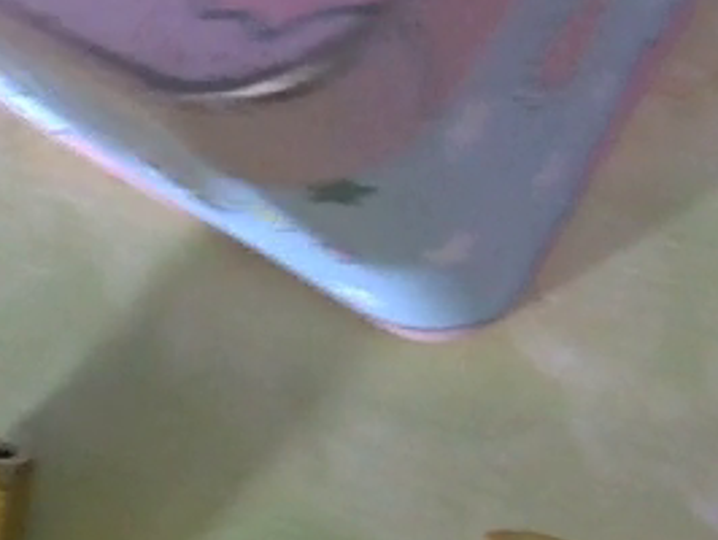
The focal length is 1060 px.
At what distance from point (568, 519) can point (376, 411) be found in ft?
0.09

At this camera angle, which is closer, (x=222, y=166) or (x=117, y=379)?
(x=222, y=166)

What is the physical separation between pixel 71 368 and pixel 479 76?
0.289ft

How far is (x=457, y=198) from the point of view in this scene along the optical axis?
0.335ft

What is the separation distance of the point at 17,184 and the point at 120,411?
4.3 cm

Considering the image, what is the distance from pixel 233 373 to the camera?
145 mm

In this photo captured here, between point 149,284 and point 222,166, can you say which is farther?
point 149,284

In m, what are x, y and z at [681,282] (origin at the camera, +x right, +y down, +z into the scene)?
(0.039, 0.001, 0.134)

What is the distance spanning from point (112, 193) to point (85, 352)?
0.03 m

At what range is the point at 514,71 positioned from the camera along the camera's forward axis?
9.5 centimetres

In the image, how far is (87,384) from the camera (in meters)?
0.15

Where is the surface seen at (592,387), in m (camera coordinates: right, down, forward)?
(0.028, 0.014, 0.133)

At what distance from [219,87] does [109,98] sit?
1.2 cm

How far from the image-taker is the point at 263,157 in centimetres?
8.0

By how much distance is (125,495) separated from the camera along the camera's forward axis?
14.4 centimetres

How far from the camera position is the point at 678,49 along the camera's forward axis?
0.470ft

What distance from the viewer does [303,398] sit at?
0.14 meters

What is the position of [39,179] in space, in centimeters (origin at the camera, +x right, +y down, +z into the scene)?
(-5.2, -1.5, 16.4)

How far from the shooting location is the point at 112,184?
0.526 feet

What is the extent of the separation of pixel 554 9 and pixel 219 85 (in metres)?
0.04
